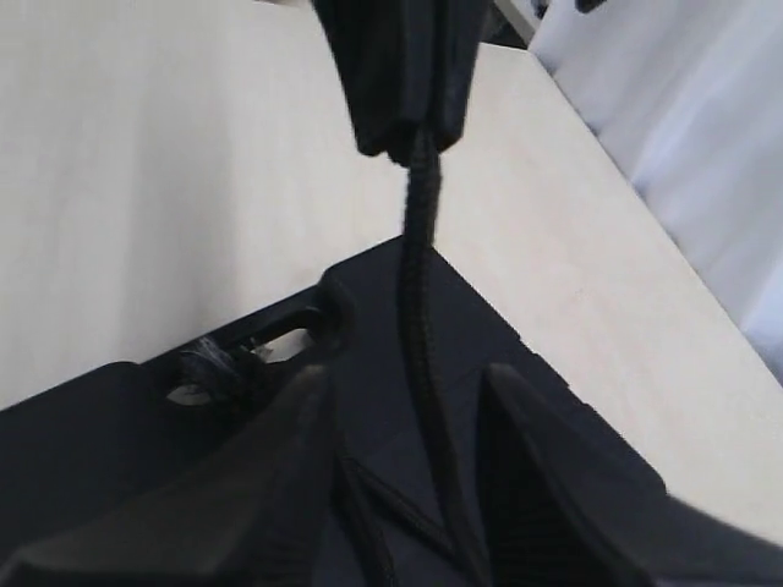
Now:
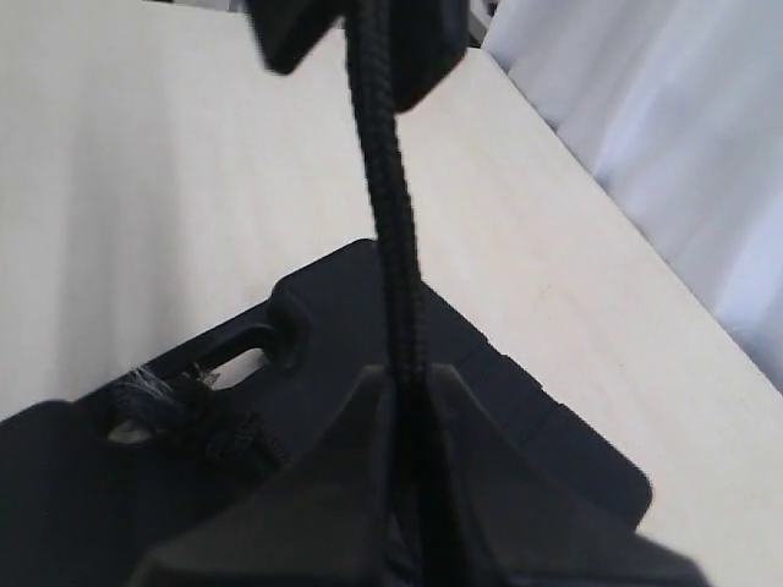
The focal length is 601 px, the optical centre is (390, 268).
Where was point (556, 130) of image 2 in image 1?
[597, 136]
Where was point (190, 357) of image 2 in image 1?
[247, 331]
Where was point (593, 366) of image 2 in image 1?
[619, 370]
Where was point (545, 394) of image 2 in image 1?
[571, 393]
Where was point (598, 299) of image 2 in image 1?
[628, 305]
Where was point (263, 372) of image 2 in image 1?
[311, 350]
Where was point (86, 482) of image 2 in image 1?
[154, 437]
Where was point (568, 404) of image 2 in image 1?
[592, 404]
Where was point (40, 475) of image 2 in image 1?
[115, 427]
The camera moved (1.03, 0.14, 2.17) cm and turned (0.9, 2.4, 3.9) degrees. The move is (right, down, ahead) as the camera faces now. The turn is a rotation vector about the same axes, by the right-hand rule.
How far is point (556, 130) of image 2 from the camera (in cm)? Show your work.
In image 1: (597, 136)
Lens distortion: small
Without the rotation = (597, 136) rotated by (-0.9, -2.4, -3.9) degrees = (560, 135)
Shift in y = 135 - 130 = 5 px, too small to triangulate
Depth ≈ 71.9 cm
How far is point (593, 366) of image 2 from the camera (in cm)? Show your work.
In image 1: (619, 370)
Lens distortion: small
Without the rotation = (619, 370) rotated by (-0.9, -2.4, -3.9) degrees = (598, 363)
Shift in x = 598 - 593 = 5 px, too small to triangulate
Depth ≈ 44.8 cm
